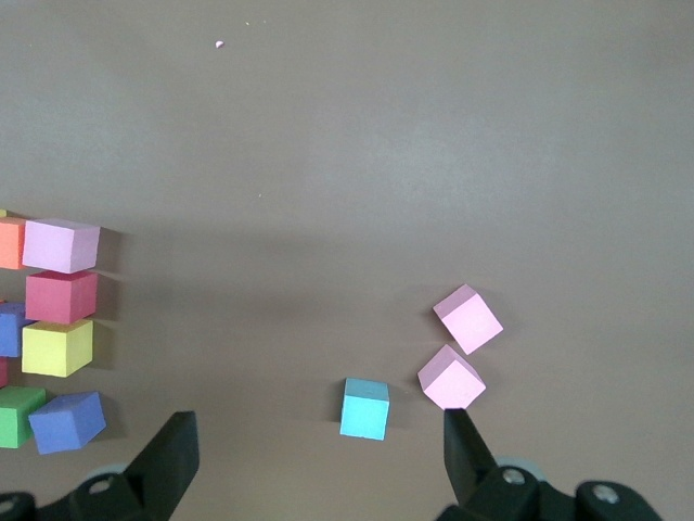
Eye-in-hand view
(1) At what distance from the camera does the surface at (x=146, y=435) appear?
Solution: It's about 64.1 centimeters away.
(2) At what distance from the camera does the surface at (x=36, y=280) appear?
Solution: It's about 54.5 centimeters away.
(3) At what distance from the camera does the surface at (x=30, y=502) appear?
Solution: It's about 9.8 centimeters away.
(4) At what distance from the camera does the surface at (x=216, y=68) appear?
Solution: It's about 55.8 centimeters away.
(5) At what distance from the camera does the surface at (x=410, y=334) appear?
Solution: It's about 61.0 centimeters away.
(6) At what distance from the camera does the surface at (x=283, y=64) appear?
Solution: It's about 55.6 centimeters away.
